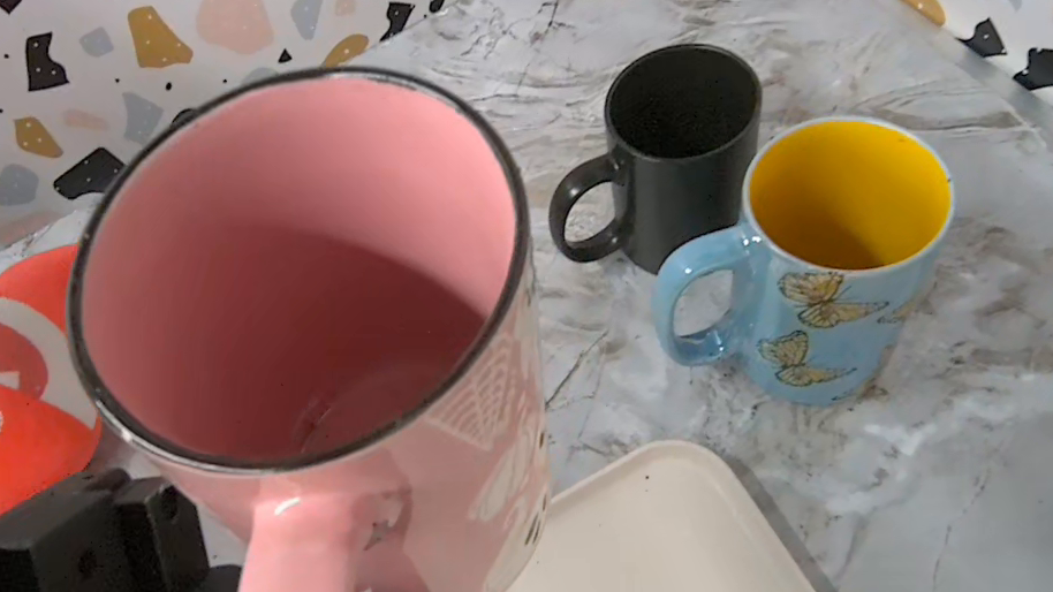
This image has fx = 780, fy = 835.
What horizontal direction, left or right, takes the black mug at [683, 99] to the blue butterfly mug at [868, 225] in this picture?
right

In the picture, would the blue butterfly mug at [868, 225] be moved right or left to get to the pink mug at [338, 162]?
left

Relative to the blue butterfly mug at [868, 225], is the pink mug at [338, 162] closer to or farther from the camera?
closer

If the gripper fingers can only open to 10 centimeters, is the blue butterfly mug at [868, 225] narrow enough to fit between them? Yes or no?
yes

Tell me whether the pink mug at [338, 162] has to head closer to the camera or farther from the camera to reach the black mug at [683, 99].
farther

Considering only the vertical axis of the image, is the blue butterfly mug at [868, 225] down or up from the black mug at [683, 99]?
down

